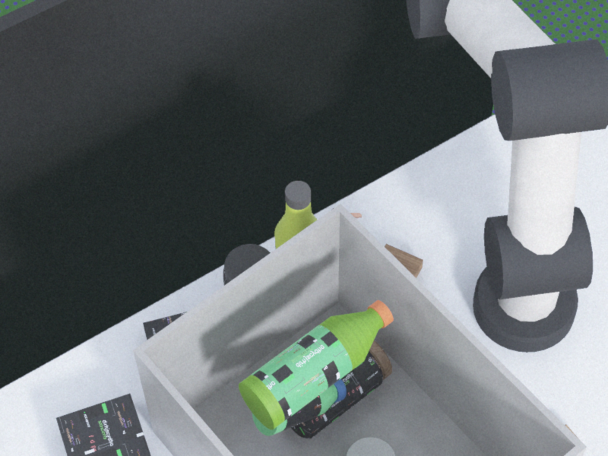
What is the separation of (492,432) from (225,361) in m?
0.332

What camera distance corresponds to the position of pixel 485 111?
2430mm

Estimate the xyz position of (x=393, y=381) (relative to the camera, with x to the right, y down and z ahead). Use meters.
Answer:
(0.112, 0.192, 1.763)

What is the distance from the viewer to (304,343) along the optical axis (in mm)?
1562

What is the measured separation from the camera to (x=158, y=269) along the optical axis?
2193 mm

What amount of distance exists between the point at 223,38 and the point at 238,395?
46.9cm

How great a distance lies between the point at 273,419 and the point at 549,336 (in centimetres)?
41.8

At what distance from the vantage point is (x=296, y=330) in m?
1.793

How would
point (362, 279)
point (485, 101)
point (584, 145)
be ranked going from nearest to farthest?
point (362, 279)
point (584, 145)
point (485, 101)

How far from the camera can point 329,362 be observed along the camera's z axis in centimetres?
155.2

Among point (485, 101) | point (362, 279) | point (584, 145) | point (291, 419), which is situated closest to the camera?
point (291, 419)

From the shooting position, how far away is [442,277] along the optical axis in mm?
1846

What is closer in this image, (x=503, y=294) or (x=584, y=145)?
(x=503, y=294)

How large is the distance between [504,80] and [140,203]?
693 millimetres

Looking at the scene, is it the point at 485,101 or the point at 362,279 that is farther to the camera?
the point at 485,101

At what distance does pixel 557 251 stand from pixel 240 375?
426mm

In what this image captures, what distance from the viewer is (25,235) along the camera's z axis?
6.312 ft

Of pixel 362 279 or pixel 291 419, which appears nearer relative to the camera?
pixel 291 419

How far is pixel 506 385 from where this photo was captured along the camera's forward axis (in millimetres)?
1537

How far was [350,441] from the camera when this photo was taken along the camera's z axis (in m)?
1.720

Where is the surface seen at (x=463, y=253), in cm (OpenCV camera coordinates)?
(21.1, 3.4, 186.5)

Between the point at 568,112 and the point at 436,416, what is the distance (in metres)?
0.444

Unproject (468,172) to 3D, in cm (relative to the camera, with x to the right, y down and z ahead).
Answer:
(22.7, -7.7, 193.5)
